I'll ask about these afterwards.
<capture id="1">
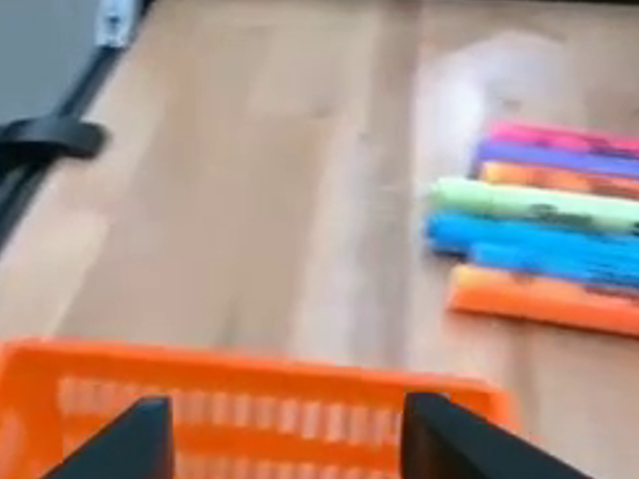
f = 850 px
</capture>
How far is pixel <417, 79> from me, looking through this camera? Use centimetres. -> Around 52.0 cm.
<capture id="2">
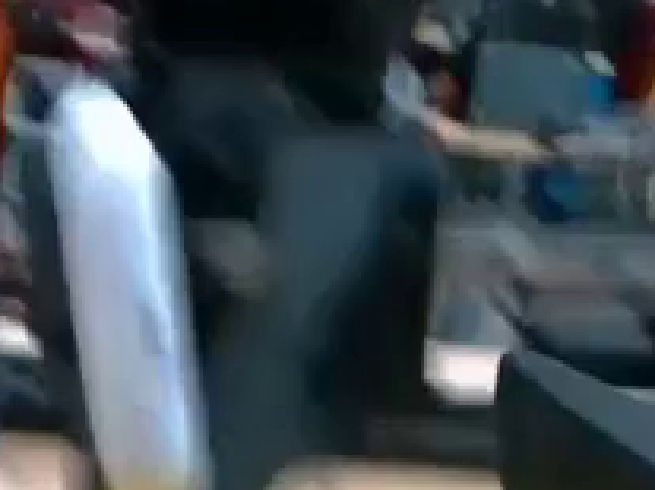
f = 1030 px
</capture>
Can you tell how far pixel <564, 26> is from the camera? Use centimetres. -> Around 230.7 cm.
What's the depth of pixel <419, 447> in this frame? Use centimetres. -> Around 61.1 cm.
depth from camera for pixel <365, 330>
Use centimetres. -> Around 19.0 cm.
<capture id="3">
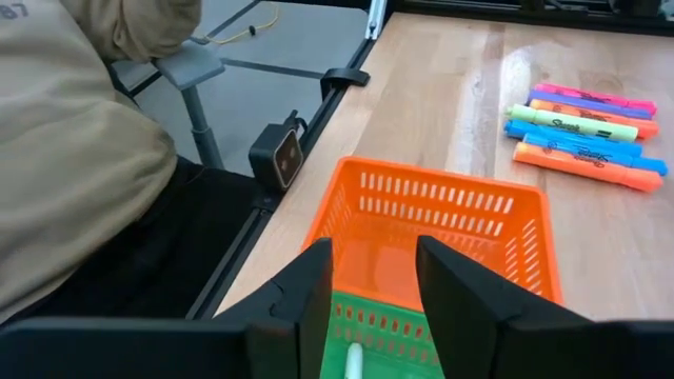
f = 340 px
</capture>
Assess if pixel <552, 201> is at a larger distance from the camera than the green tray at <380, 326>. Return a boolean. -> True
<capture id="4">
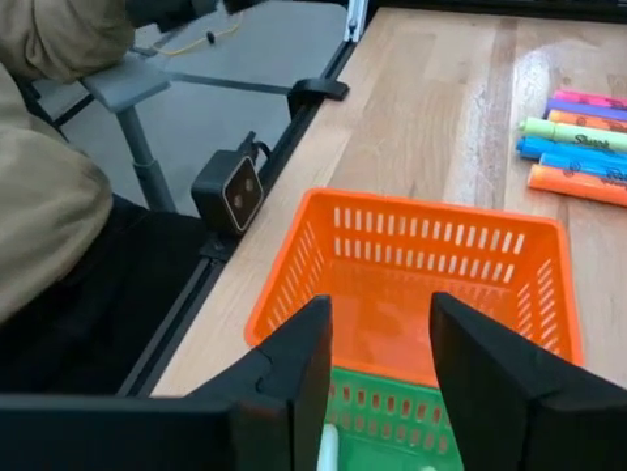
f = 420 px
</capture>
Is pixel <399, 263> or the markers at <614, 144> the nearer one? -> Pixel <399, 263>.
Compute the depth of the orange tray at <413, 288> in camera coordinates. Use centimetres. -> Around 27.6 cm.
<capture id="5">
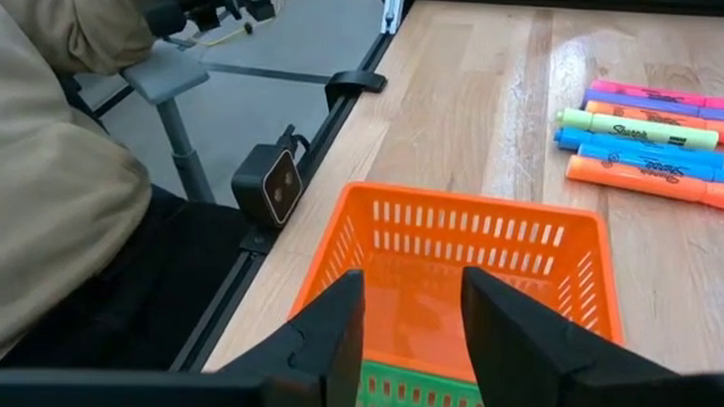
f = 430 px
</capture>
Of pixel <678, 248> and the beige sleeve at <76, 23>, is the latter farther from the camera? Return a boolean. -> True
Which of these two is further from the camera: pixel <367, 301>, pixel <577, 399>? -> Pixel <367, 301>.
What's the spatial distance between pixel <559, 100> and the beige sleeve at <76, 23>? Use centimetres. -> Around 60.6 cm.
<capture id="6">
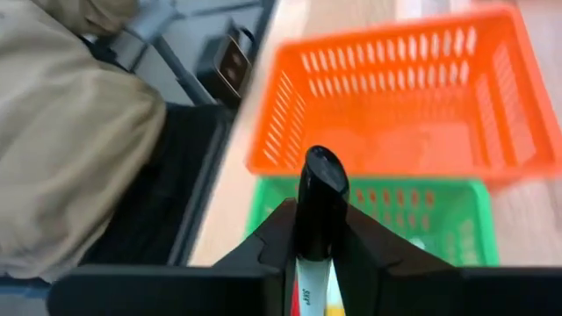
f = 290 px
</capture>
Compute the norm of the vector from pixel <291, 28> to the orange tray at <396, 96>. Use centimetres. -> Around 15.3 cm.
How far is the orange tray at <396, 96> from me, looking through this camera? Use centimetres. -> Around 22.5 cm.
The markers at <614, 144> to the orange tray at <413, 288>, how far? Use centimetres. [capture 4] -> Around 21.4 cm.
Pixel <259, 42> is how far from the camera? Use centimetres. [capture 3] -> Around 237.9 cm.
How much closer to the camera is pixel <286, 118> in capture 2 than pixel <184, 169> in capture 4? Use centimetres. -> 152.2 cm.
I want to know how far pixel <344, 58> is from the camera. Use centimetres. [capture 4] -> Around 49.4 cm.
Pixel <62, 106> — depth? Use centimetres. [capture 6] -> Around 42.3 cm.
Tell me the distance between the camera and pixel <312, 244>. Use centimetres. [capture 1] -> Around 39.1 cm.
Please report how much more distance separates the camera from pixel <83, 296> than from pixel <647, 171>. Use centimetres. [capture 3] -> Around 12.1 cm.
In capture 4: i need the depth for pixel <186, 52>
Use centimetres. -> Around 243.1 cm.
